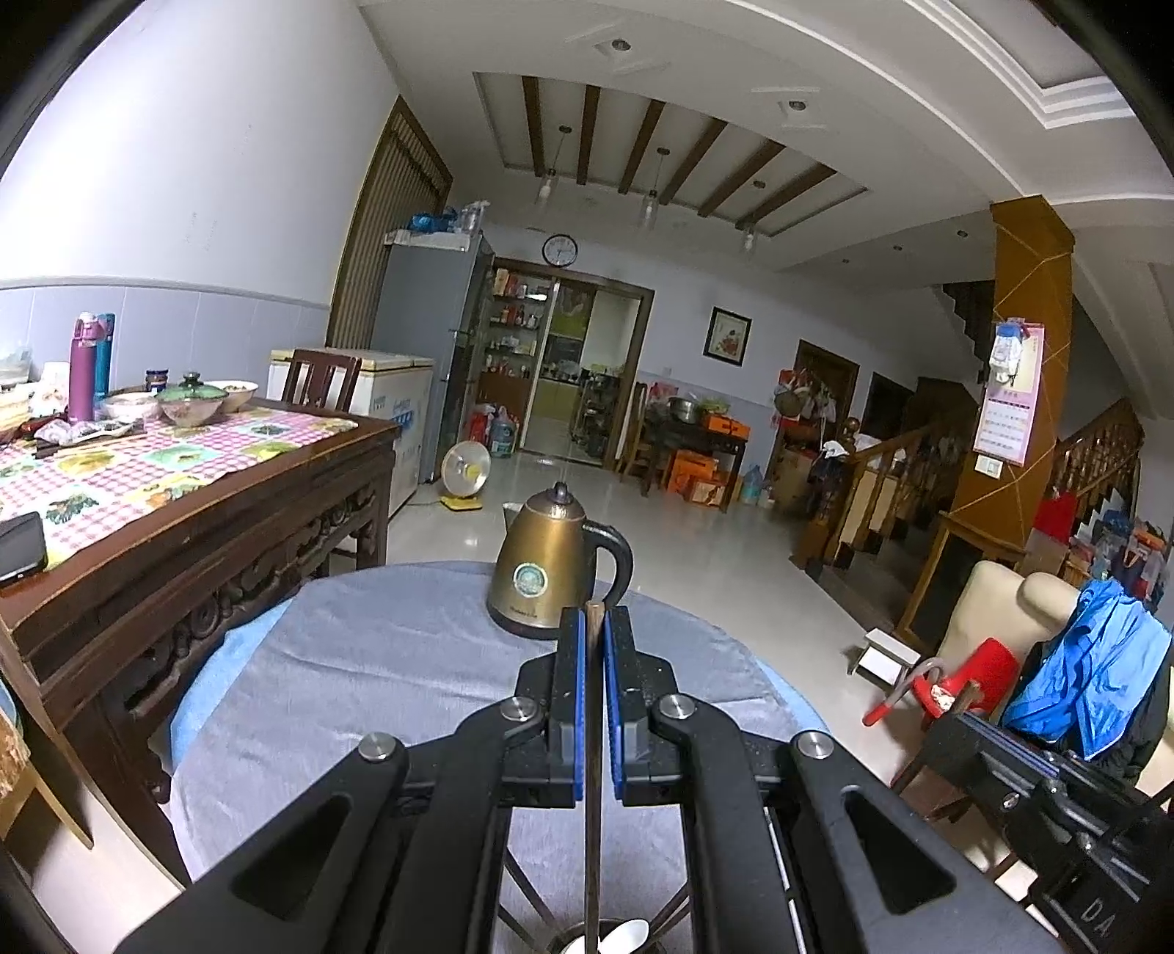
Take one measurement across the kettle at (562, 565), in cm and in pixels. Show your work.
Real span: about 21.8 cm
Endpoints: (549, 638), (575, 499)
Apparent span = sqrt((575 - 549)^2 + (638 - 499)^2) = 141 px
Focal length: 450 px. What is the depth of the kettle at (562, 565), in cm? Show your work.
Distance from the camera = focal length * real span / apparent span = 450 * 21.8 / 141 = 69.6 cm
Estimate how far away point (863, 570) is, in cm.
271.9
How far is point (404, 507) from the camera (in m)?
2.58
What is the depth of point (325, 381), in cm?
131.1
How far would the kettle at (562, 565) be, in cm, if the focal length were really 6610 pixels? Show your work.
Distance from the camera = focal length * real span / apparent span = 6610 * 21.8 / 141 = 1022.0 cm
